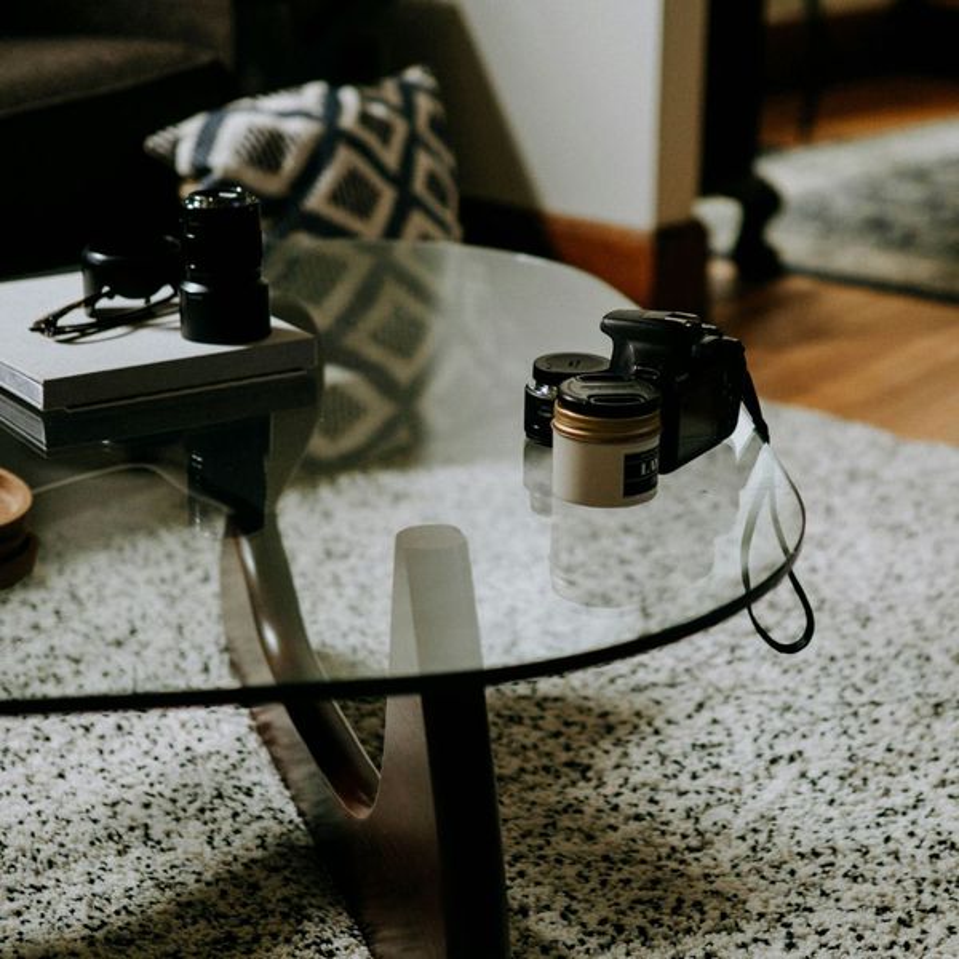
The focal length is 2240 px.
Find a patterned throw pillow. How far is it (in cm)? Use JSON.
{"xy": [330, 157], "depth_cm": 291.9}
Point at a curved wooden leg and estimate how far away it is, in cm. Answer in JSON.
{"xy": [425, 763], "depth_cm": 161.2}
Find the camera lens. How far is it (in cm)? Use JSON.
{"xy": [222, 267], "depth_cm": 180.8}
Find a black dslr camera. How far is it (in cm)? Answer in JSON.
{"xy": [646, 363], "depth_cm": 170.0}
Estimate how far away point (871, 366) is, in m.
3.13
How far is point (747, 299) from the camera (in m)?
3.51
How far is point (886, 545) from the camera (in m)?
2.44
